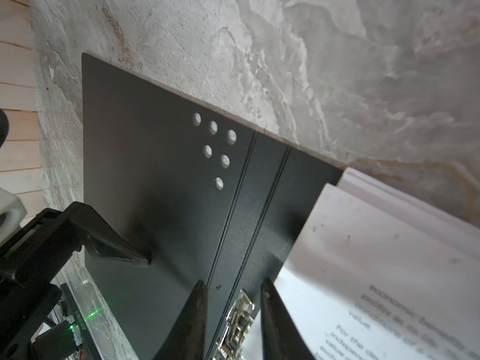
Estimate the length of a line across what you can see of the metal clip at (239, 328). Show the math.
True size ≈ 1.5 cm
Edges: (226, 324), (248, 332)
Size in pixels = √((248 − 226)² + (332 − 324)²) = 23 px
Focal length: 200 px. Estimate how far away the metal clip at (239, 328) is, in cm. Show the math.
Distance from the camera = focal length × true size ÷ size in pixels = 200 × 1.5 ÷ 23 = 13.0 cm
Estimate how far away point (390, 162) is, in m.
0.077
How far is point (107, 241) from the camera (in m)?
0.180
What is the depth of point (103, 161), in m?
0.230
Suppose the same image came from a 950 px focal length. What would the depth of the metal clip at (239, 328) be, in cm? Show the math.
Distance from the camera = focal length × true size ÷ size in pixels = 950 × 1.5 ÷ 23 = 62.0 cm
